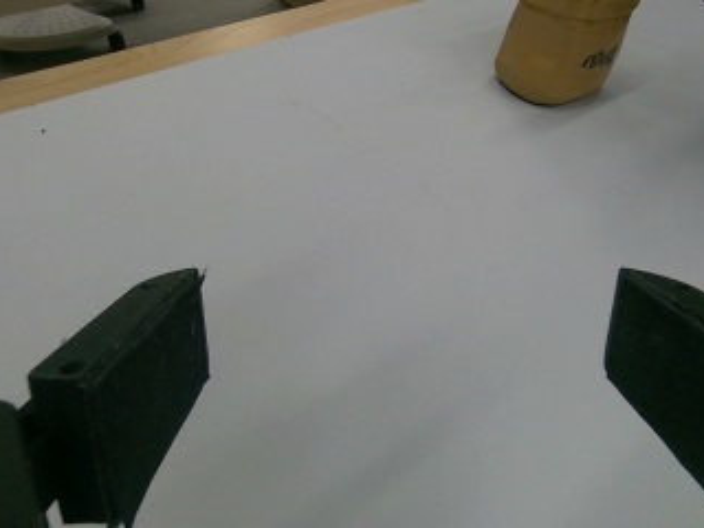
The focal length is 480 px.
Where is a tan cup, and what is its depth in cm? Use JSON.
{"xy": [562, 42], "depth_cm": 30.6}
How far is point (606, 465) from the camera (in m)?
0.175
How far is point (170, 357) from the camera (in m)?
0.081
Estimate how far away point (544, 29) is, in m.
0.308
